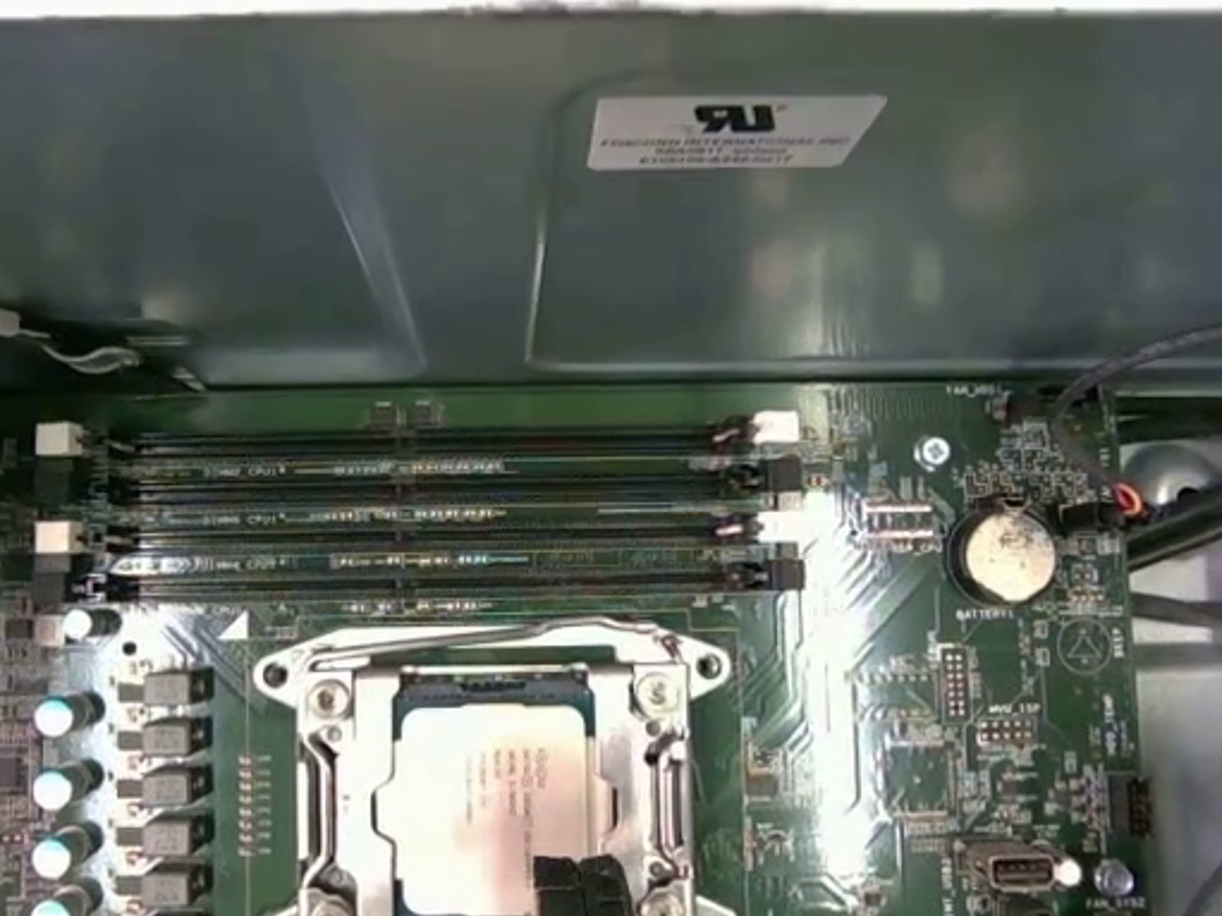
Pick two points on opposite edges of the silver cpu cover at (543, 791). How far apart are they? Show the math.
Actual size: about 8.3 cm
Edges: (301, 801), (692, 785)
Size in pixels = sqrt((692 - 301)^2 + (801 - 785)^2) = 391 px
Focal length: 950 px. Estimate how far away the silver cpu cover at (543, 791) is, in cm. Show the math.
Distance from the camera = focal length * actual size / size in pixels = 950 * 8.3 / 391 = 20.2 cm
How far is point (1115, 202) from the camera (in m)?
0.120
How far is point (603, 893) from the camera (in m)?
0.141
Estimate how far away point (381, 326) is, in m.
0.173
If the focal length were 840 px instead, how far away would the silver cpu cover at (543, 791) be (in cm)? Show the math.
Distance from the camera = focal length * actual size / size in pixels = 840 * 8.3 / 391 = 17.8 cm
